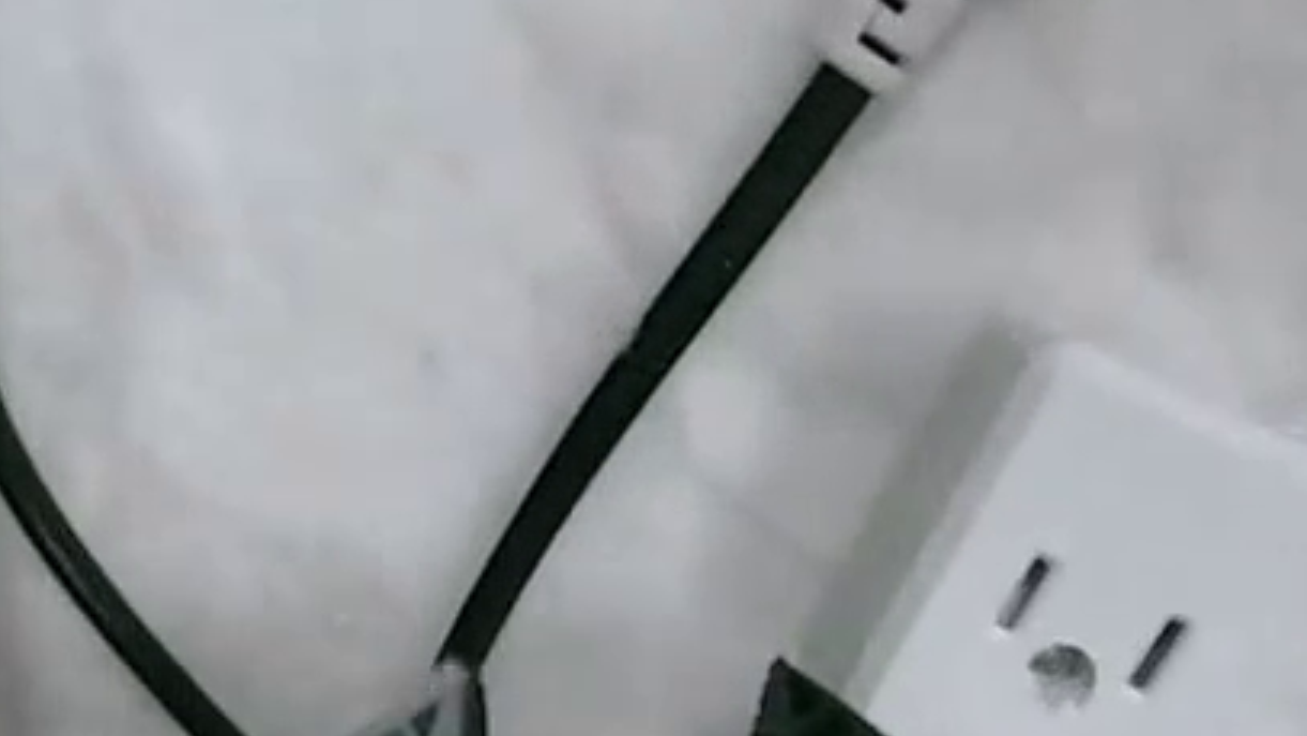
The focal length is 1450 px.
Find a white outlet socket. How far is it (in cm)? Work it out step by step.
Location: (1080, 589)
Opposite edges: (885, 498), (1263, 709)
Size in the image = sqrt((1263 - 885)^2 + (709 - 498)^2) = 433 px
True size: about 3.8 cm
Distance from the camera = focal length * true size / size in the image = 1450 * 3.8 / 433 = 12.7 cm
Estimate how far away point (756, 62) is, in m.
0.129
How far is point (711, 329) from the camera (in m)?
0.135
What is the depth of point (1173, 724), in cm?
13.2
